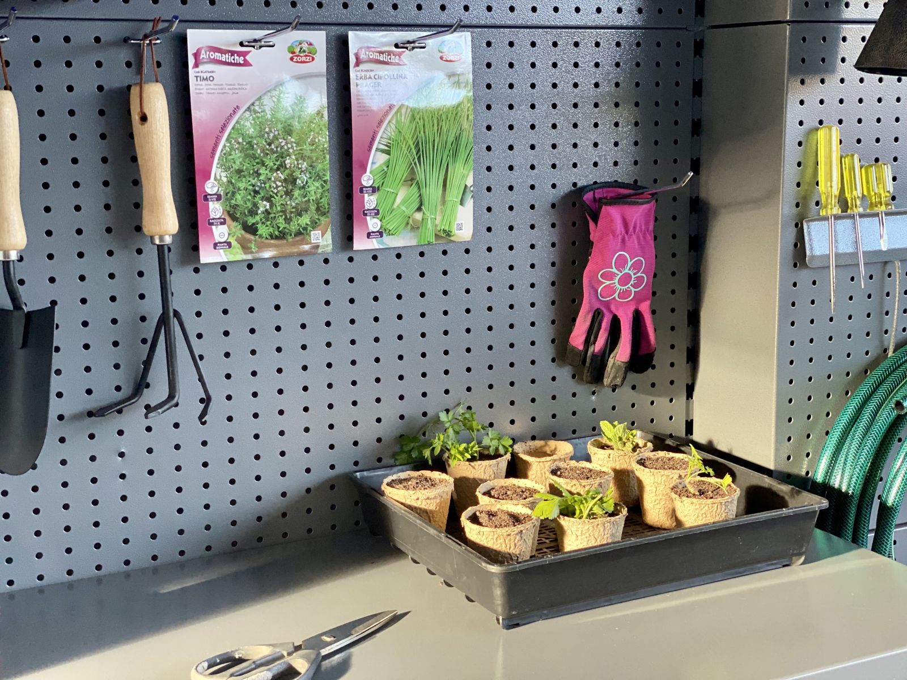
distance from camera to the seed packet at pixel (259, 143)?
138.2 cm
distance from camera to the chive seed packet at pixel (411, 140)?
144.4 cm
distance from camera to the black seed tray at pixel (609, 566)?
130.6 cm
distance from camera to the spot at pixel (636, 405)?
161.1 cm
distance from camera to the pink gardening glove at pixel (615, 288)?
153.6 cm
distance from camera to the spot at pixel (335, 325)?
145.4 cm
